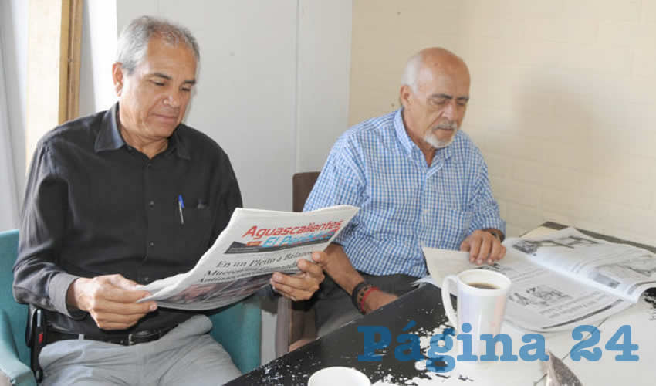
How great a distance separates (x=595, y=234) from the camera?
82.8 inches

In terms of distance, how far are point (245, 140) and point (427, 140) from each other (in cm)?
76

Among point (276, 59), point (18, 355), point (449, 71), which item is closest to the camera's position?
point (18, 355)

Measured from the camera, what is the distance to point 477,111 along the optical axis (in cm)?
241

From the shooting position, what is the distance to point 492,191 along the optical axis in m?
2.29

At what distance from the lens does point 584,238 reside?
1884mm

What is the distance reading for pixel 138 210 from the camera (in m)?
1.58

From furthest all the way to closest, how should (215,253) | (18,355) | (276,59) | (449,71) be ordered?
(276,59) → (449,71) → (18,355) → (215,253)

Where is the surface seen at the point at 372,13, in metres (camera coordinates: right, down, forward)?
(0.20, -0.83, 2.66)

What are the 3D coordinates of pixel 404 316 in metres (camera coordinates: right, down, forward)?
(0.18, 0.29, 1.34)

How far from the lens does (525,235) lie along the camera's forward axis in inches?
80.3

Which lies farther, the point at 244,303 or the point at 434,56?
the point at 434,56

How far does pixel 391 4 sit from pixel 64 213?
171 cm

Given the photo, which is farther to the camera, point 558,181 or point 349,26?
point 349,26

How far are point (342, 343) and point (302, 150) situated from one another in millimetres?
1508

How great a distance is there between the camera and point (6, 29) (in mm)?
2322

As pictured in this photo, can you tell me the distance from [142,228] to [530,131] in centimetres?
151

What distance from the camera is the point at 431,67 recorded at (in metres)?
2.02

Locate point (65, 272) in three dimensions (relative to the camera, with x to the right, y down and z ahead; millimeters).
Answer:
(-649, 195, 1429)

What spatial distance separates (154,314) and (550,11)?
5.67 ft

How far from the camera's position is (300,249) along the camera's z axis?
1.35 meters

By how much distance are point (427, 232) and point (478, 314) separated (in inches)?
36.6

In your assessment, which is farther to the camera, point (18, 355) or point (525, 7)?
point (525, 7)
